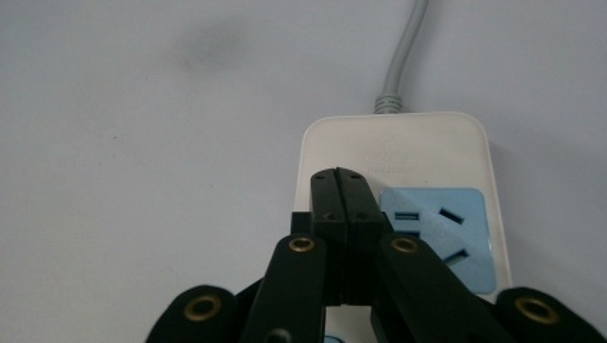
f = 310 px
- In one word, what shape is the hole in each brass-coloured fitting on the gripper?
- Round
- Please tell me the depth of pixel (x=25, y=85) as seen from the camera. Roughly is fine. Say it as you would aloud.
- twenty-four centimetres
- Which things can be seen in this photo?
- A power strip, its cable and a black gripper
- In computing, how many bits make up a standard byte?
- Eight bits
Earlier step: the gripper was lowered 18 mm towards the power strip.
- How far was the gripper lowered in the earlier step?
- The gripper was lowered 18 mm.
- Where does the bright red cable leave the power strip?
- At the top, but the cable is grey
- Camera-to-pixel (x=465, y=255) range? Roughly is fine. Say it as you would aloud.
- ten centimetres
